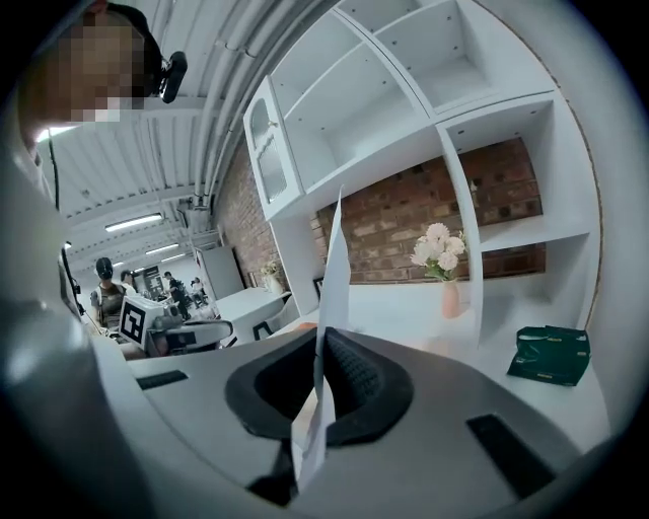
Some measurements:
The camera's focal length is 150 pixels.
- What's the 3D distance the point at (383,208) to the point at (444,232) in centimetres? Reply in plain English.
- The Euclidean distance from the point at (383,208) to the point at (444,232) measures 33 cm.
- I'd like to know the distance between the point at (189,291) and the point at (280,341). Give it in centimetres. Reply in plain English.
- Measured in 3D, the distance from the point at (189,291) to the point at (280,341) is 573 cm.
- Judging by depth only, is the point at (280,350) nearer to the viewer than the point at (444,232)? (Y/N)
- Y
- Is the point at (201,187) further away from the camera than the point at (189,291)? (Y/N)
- N
